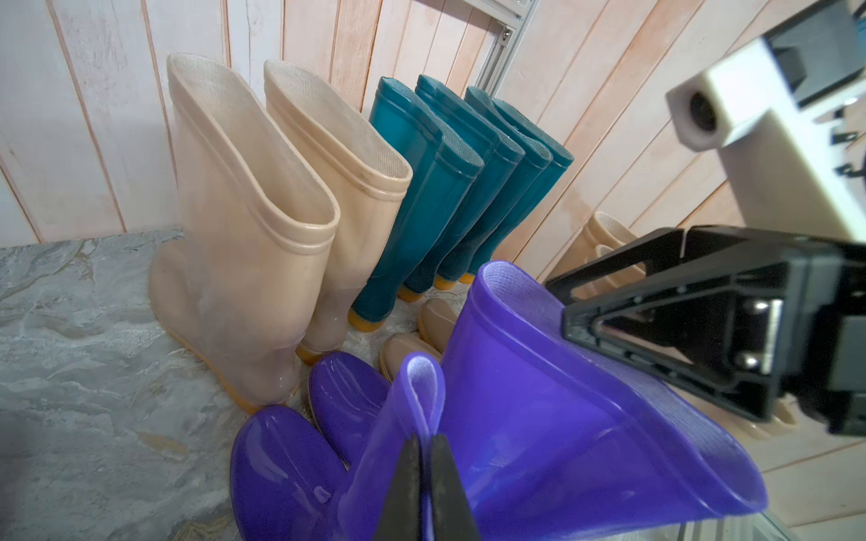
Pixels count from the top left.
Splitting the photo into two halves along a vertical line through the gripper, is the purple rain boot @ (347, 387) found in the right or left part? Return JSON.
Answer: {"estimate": "left"}
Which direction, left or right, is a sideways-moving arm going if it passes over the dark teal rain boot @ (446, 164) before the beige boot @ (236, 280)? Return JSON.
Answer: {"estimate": "left"}
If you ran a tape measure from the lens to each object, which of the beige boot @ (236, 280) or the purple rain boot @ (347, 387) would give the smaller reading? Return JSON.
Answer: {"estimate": "the beige boot"}
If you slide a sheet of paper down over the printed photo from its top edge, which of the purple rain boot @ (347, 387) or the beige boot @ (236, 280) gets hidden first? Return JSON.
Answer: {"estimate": "the beige boot"}
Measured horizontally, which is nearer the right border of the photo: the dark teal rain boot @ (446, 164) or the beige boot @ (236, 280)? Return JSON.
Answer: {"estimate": "the dark teal rain boot"}
